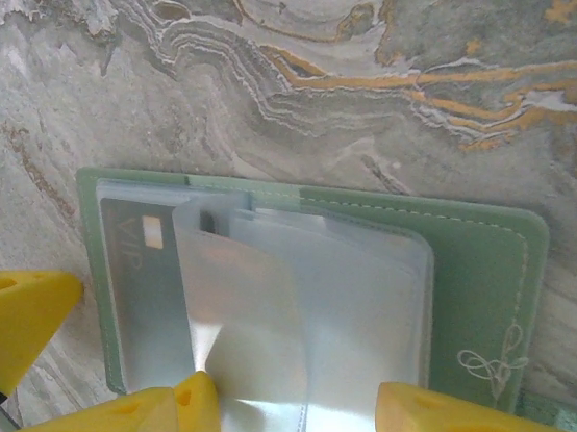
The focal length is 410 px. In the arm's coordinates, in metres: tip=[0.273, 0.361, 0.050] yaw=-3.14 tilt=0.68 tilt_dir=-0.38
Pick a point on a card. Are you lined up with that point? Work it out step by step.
Card: at (134, 280)
Going straight down, the gripper lands at: (332, 361)
Gap right in the picture ≈ -0.079 m
Gap up in the picture ≈ 0.014 m
Picture right, in the arm's axes = (cos(yaw), sin(yaw)) = (cos(-3.14), sin(-3.14)) = (-1.000, -0.002)
Picture up, in the arm's axes = (-sin(yaw), cos(yaw)) = (0.002, -1.000)
Move = gap right × picture right + gap up × picture up = -0.079 × (-1.000, -0.002) + 0.014 × (0.002, -1.000) = (0.079, -0.014) m
Target = tip + move = (0.273, 0.361) + (0.079, -0.014) = (0.352, 0.347) m
Length of the move = √(0.079² + (-0.014)²) = 0.080 m
Lined up (within 0.02 m)? 0.080 ≥ 0.02, so no
